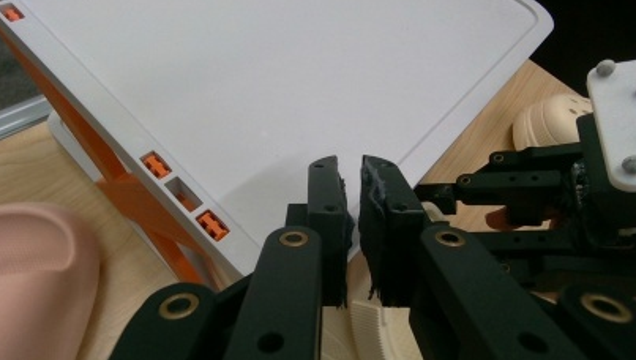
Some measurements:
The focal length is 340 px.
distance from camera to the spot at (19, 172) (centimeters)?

About 26.2 centimeters from the camera.

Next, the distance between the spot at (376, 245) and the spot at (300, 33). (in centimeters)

Around 10.9 centimeters.

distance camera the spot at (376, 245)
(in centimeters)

8.2 centimeters, roughly.

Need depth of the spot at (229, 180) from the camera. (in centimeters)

I'd say 11.0 centimeters.

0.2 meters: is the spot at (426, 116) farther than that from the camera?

no

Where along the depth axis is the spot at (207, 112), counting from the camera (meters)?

The depth is 0.121 meters.

